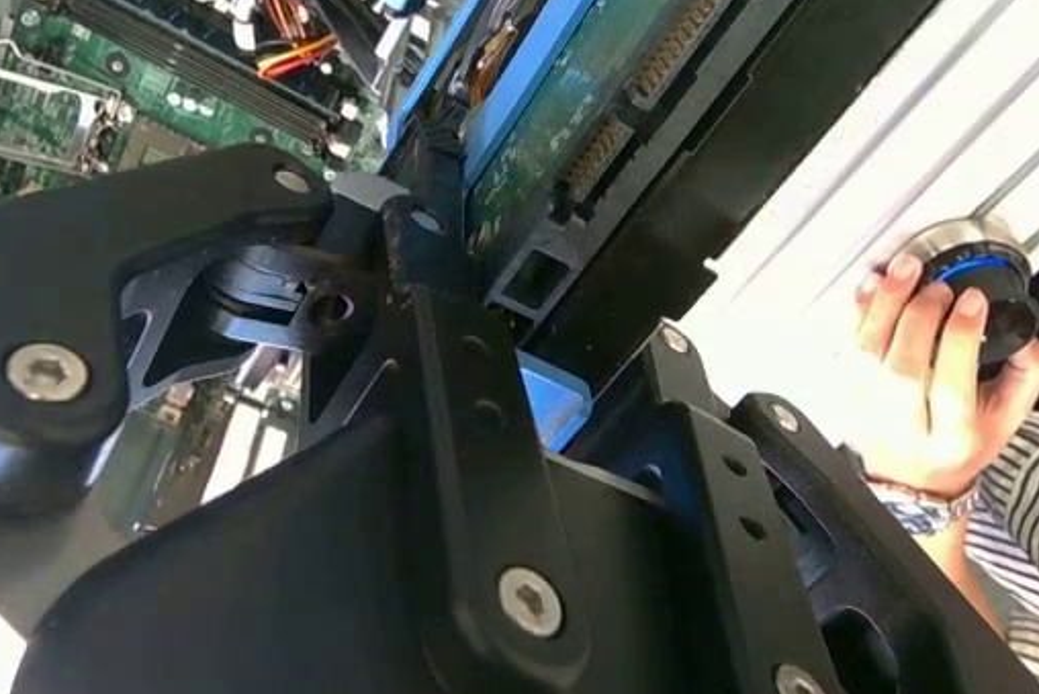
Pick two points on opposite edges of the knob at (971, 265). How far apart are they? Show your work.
Physical span: about 7.4 cm
Edge pixels: (941, 221), (1024, 343)
Span in pixels = sqrt((1024 - 941)^2 + (343 - 221)^2) = 148 px
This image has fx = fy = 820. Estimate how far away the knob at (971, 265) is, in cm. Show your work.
Distance = focal length * physical span / span in pixels = 820 * 7.4 / 148 = 41.0 cm
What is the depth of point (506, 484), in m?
0.07
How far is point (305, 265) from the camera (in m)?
0.11
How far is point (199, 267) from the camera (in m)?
0.10
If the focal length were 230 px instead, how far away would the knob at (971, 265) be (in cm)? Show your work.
Distance = focal length * physical span / span in pixels = 230 * 7.4 / 148 = 11.5 cm
